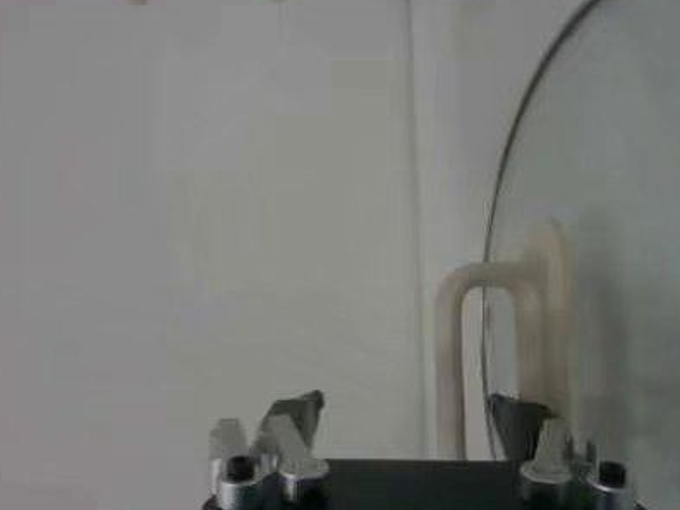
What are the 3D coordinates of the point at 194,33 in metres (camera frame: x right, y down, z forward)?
(-0.140, -0.215, 0.567)

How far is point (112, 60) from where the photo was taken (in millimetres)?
565

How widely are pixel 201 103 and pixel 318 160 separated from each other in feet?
0.409

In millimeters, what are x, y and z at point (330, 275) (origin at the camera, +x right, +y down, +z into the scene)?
(-8, 20, 547)

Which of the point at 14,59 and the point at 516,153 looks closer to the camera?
the point at 516,153

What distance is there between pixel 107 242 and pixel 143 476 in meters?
0.219

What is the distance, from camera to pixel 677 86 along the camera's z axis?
0.173 m

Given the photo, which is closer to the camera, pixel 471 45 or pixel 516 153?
pixel 516 153

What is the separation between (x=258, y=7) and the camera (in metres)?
0.570

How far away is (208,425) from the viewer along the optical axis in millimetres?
536

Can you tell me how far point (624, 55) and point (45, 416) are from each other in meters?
0.549

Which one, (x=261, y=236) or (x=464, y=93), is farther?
(x=261, y=236)

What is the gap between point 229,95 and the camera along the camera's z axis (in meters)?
0.563

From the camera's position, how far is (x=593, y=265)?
0.244 m

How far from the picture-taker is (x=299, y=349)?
54.2 centimetres

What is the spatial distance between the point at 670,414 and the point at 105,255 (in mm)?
498

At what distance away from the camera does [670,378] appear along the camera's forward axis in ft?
0.590
